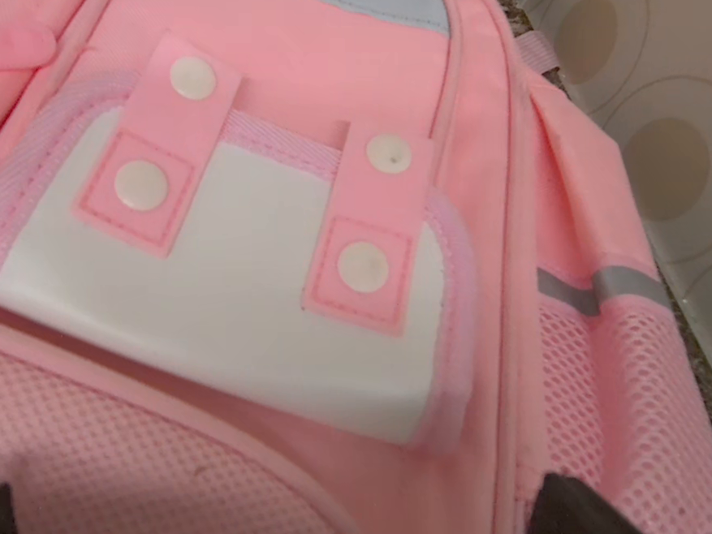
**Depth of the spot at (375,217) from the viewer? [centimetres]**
14.6 cm

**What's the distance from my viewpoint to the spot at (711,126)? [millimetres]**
344 mm

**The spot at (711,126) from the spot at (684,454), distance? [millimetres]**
245 mm

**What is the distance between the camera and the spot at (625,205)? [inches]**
8.4 in

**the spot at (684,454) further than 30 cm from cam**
no

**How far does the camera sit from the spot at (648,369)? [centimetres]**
17.5 cm

